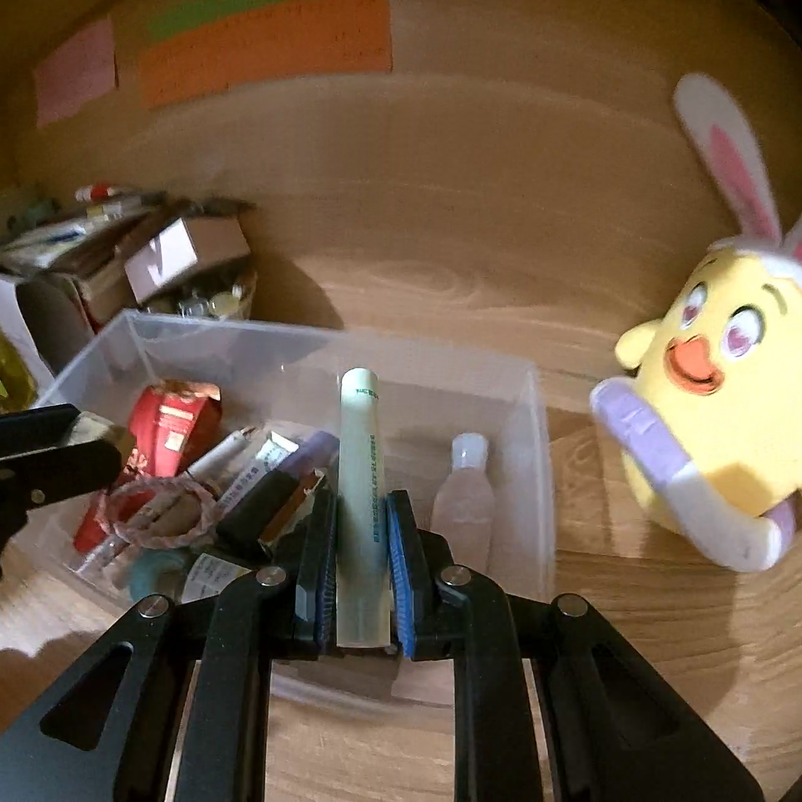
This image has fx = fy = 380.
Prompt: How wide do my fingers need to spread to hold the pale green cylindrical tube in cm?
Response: 1.4 cm

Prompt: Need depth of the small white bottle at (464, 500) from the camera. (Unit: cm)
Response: 18.8 cm

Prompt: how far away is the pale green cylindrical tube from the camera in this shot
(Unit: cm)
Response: 11.0 cm

